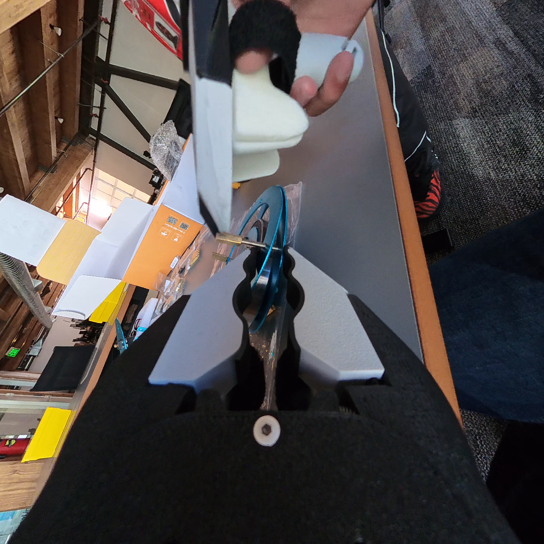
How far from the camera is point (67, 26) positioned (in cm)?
413.4

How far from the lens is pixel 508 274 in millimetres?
200

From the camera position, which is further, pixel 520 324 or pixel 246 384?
pixel 520 324

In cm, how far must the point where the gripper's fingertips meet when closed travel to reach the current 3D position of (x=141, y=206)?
80.9

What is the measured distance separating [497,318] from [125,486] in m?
0.278

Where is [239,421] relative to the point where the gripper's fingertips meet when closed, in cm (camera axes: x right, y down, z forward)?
(-0.7, 4.8, -10.1)

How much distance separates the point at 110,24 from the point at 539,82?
23.119ft

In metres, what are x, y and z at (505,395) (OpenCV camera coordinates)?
(0.216, 0.114, 0.211)

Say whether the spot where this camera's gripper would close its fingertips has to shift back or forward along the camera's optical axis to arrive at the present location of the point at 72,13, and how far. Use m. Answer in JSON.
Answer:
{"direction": "forward", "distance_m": 3.853}

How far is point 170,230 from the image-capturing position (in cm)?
46.8

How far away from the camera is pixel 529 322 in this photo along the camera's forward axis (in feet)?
0.613

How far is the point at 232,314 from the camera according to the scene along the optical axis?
8.5 centimetres

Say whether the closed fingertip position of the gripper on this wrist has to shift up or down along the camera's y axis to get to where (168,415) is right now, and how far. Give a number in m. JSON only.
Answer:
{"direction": "down", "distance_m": 0.049}

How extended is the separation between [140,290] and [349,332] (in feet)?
4.795

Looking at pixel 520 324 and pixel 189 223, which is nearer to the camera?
pixel 520 324

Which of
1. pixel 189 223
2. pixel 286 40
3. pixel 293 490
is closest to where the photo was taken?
pixel 293 490

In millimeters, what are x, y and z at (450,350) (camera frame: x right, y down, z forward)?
(180, 79, 230)

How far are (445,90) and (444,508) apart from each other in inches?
61.53

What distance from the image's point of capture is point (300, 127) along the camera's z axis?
12.4 centimetres

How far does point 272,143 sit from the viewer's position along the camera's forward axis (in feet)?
0.403

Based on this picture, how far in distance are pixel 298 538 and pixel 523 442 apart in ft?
0.973

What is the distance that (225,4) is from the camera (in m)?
0.096

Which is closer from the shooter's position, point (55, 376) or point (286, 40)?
point (286, 40)

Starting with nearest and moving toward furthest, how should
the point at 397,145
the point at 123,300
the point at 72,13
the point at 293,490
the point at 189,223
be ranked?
the point at 293,490
the point at 397,145
the point at 189,223
the point at 123,300
the point at 72,13

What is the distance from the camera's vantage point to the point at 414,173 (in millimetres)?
790

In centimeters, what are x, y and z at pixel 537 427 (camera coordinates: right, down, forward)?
(24.1, 14.2, 20.7)

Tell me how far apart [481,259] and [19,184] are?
7293 millimetres
